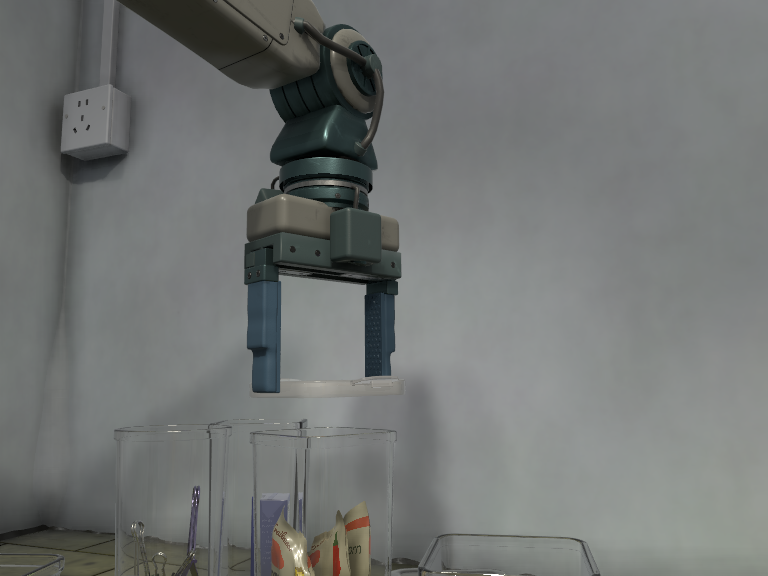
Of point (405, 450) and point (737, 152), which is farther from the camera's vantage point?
point (405, 450)

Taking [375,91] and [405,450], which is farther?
[405,450]

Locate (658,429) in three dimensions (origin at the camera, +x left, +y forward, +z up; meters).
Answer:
(-0.257, 0.608, -0.132)

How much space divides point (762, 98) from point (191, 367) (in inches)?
27.34

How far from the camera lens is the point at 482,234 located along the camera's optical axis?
27.55 inches

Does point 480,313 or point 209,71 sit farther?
point 209,71

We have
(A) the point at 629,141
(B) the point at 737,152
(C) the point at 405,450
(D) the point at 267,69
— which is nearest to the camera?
(D) the point at 267,69

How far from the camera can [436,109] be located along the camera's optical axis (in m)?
0.74

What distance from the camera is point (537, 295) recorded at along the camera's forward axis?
0.67m

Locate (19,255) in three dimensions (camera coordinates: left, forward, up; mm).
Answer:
(485, 865, 43)

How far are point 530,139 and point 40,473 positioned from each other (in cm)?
75.8

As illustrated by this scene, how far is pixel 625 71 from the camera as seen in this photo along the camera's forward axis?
26.17 inches

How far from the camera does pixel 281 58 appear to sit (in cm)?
42.5

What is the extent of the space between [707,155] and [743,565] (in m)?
0.37

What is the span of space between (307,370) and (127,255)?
0.33 metres

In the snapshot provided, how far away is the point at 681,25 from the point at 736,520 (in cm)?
47.4

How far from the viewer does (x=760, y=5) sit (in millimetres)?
624

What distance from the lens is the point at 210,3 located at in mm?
379

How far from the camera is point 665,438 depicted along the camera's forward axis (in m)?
0.60

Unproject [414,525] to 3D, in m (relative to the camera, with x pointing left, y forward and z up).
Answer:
(-0.032, 0.686, -0.250)

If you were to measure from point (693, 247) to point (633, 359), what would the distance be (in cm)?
12.0

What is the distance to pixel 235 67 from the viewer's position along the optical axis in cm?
43.6

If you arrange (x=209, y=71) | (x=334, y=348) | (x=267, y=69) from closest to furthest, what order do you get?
1. (x=267, y=69)
2. (x=334, y=348)
3. (x=209, y=71)
